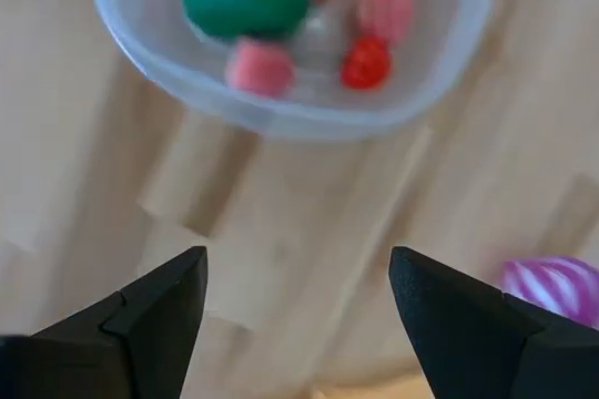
**Question:** The red tomato located at (367, 64): lateral and vertical shift needed to align the TCP? (Unit: centimetres) Format: JSON Positive means right and up.
**Answer:** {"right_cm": 3.7, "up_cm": 6.0}

**Question:** find the forward offset of the red tomato located at (367, 64) from the fingertips along the tool axis
(Unit: centimetres) Format: JSON
**Answer:** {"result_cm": 9.6}

